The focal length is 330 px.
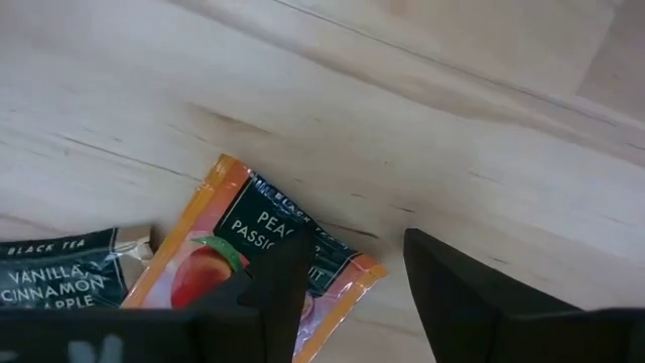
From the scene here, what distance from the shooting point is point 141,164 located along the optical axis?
89 mm

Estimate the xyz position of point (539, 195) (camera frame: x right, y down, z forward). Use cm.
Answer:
(6.7, 0.3, 10.1)

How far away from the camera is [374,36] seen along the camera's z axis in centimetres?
8.7

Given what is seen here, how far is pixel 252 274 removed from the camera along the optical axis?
7.3 centimetres

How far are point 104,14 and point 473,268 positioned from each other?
4.29 inches

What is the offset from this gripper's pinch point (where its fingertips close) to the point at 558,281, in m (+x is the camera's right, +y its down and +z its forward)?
(0.069, 0.015, 0.001)

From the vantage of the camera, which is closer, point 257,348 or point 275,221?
point 257,348

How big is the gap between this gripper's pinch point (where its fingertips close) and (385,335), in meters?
0.034

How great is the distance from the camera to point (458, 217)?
10.1cm

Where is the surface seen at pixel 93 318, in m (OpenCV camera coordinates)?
(-0.025, 0.015, 0.035)

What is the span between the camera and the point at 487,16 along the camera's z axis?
87 millimetres

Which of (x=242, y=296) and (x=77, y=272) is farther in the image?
(x=77, y=272)

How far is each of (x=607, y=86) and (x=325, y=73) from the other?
0.082 m

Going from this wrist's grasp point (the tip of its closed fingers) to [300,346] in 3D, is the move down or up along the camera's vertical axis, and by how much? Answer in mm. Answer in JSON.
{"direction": "down", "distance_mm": 35}

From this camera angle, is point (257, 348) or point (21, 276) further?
point (21, 276)

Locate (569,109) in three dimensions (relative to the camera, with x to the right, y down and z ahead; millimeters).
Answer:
(72, -22, 95)

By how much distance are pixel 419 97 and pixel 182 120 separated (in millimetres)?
65

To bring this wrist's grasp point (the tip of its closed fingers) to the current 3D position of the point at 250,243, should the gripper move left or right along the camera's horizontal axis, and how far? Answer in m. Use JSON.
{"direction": "left", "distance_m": 0.032}

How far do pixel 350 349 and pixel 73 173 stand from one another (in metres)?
0.100

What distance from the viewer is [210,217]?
0.303ft

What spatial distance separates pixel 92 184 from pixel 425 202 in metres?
0.096

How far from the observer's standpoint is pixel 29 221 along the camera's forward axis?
91 mm

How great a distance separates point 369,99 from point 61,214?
0.092 m

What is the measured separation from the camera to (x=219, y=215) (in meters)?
0.092

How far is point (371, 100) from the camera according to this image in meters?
0.091
